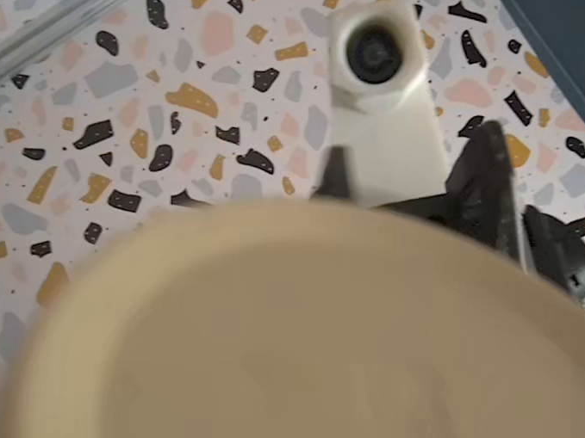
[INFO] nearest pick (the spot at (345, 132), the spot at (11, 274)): the spot at (345, 132)
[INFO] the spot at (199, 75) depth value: 0.853 m
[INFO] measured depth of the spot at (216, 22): 0.872 m
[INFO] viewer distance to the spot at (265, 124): 0.840 m
